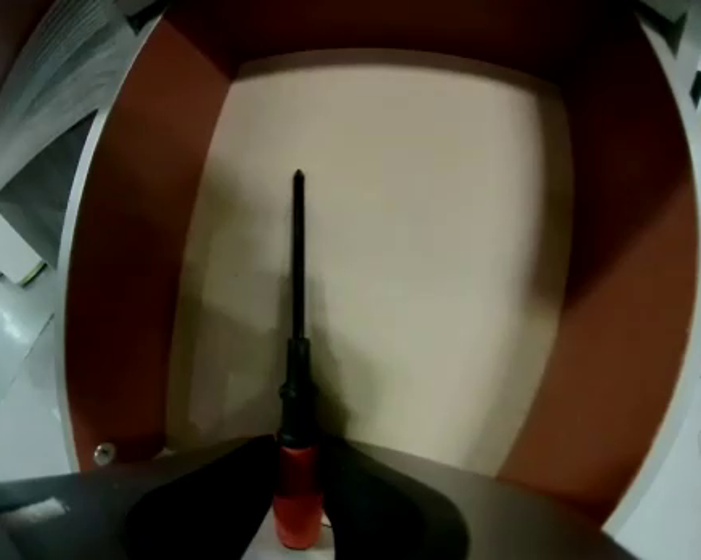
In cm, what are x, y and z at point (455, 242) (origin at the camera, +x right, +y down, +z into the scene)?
(3.9, -1.4, 9.0)

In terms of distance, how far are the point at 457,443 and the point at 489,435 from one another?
14mm

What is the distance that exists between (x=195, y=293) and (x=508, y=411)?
0.477ft

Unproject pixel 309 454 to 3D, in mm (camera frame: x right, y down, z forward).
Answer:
(-15, 73, 86)

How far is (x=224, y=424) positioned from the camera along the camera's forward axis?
94 millimetres

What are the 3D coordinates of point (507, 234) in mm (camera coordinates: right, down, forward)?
(59, -18, 88)

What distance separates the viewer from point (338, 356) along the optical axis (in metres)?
0.092

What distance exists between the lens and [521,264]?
3.43 inches

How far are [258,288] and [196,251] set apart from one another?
0.123 feet

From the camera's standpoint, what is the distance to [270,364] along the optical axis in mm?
94

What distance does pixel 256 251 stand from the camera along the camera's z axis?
97 mm

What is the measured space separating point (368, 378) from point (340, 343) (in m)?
0.018

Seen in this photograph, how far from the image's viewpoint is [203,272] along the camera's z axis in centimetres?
9.9

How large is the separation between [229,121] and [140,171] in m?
0.052

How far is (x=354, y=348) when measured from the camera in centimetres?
9.1

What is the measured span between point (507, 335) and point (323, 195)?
0.088 metres

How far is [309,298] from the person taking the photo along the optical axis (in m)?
0.094

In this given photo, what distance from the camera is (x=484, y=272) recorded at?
0.088m
